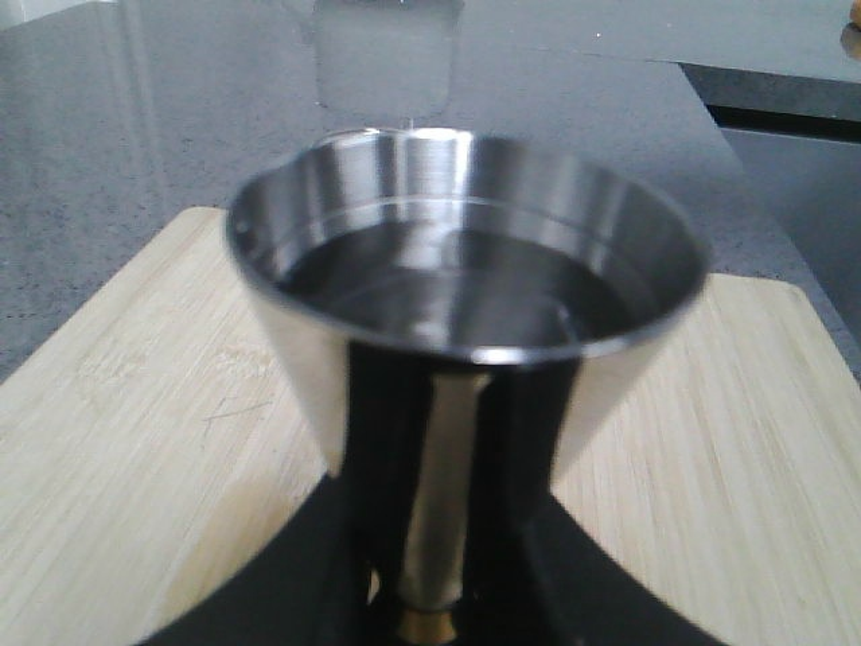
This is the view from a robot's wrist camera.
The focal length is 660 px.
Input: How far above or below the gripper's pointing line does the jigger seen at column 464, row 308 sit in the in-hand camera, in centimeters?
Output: 4.0 centimeters up
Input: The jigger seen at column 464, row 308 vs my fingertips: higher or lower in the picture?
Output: higher
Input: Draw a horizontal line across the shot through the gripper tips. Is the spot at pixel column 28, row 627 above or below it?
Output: below
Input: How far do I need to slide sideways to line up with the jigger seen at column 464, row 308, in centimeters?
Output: 0.4 centimeters right
